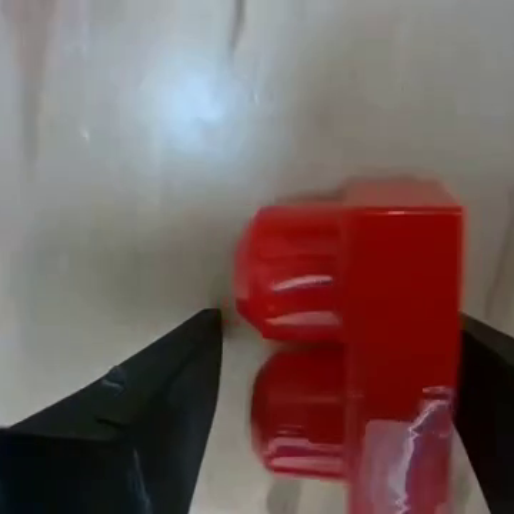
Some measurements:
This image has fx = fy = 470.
Question: How far is the small red studded plastic brick from my fingertips? Give it in centimetres. A rough figure will do. Tell me briefly.
Answer: I estimate 3 centimeters.

